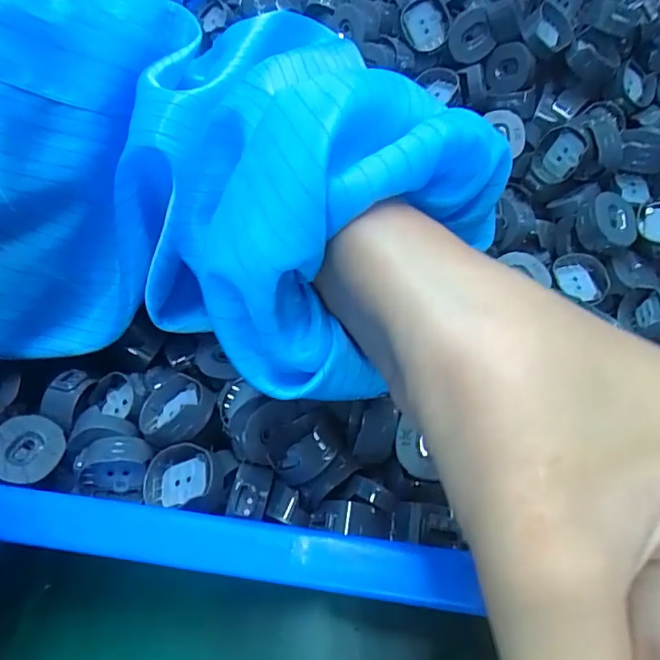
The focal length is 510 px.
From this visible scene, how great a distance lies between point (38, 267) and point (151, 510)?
98mm

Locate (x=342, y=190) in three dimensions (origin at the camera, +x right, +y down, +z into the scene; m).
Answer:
(0.003, -0.031, 0.112)

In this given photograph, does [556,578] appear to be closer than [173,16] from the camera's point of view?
Yes

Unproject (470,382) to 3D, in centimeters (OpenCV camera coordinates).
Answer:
(2.4, 0.9, 8.6)

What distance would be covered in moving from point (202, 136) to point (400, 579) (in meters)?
0.144

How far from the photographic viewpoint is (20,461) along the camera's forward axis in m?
0.190

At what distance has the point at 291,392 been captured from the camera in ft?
0.442

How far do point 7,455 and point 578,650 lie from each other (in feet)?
0.625

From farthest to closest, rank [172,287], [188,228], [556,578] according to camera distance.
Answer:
[172,287], [188,228], [556,578]

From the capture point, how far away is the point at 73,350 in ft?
0.693

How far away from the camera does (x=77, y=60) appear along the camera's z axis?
0.563ft

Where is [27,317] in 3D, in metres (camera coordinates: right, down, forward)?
(-0.117, -0.005, 0.198)

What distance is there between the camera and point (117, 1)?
0.190 metres

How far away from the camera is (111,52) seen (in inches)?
7.05

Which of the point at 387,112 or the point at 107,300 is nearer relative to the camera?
the point at 387,112

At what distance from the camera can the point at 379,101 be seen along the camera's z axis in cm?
12.2

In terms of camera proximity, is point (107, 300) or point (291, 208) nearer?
point (291, 208)

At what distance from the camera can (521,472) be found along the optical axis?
0.257 ft

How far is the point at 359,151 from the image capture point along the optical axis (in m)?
0.116

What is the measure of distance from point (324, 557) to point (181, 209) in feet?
0.389

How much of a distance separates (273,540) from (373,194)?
106mm

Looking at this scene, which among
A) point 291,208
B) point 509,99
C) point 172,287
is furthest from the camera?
point 509,99

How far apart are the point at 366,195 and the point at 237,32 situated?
13.0 centimetres
